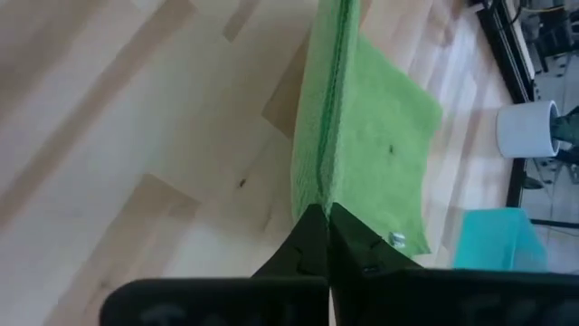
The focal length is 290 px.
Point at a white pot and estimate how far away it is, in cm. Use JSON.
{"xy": [523, 119], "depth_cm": 50.6}
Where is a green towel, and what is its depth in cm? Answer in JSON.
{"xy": [368, 116], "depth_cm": 27.9}
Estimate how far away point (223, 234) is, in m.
0.186
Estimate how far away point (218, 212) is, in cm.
18.4
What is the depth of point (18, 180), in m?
0.125
